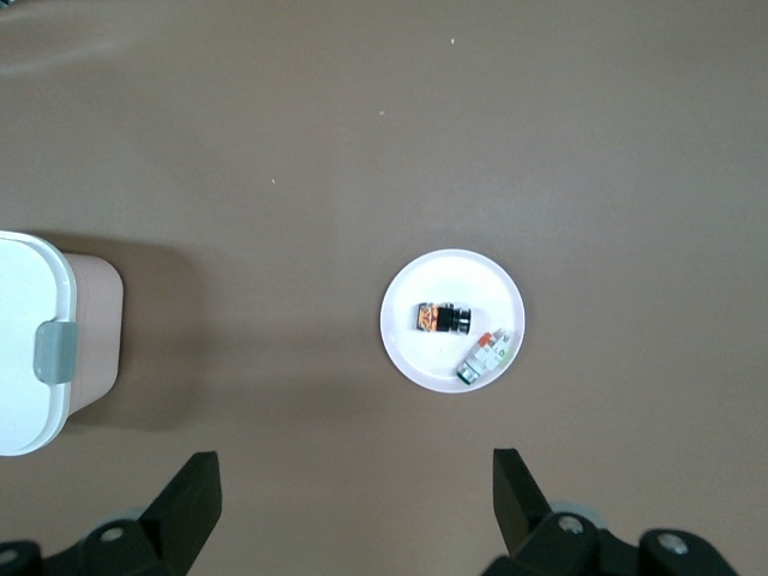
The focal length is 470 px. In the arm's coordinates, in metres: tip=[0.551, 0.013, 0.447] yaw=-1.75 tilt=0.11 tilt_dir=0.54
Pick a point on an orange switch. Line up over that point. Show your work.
Orange switch: pixel (439, 318)
Going straight down, the gripper lands at: (399, 322)
Offset right in the picture: about 0.052 m
Offset up in the picture: about 0.006 m
Picture right, in the arm's axes = (cos(yaw), sin(yaw)) = (cos(-1.75), sin(-1.75)) = (-0.178, -0.984)
Picture up, in the arm's axes = (-sin(yaw), cos(yaw)) = (0.984, -0.178)
Move = offset right * picture right + offset up * picture up = 0.052 * (-0.178, -0.984) + 0.006 * (0.984, -0.178) = (-0.003, -0.052) m
New position = tip + move = (0.551, 0.013) + (-0.003, -0.052) = (0.548, -0.039) m
Length of the move = sqrt((-0.003)^2 + (-0.052)^2) = 0.052 m
Lined up before moving (within 0.02 m)? 0.052 >= 0.02, so no
